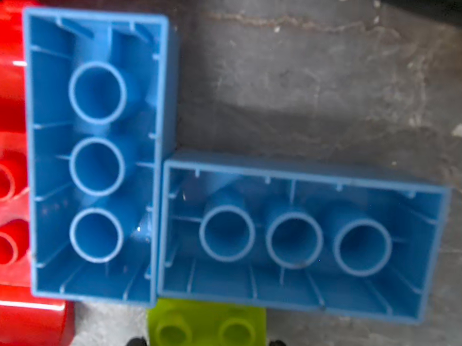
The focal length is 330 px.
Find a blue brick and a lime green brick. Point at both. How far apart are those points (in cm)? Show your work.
Blue brick: at (99, 74), depth: about 7.7 cm
Lime green brick: at (206, 339), depth: about 8.5 cm
Offset across the image: about 6.7 cm
Depth offset = 8.5 - 7.7 = 0.8 cm
Total distance = sqrt(offset across the image^2 + depth offset^2) = sqrt(6.7^2 + 0.8^2) = 6.7 cm
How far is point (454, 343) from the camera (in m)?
0.10
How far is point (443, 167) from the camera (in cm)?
9.4
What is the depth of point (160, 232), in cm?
7.8
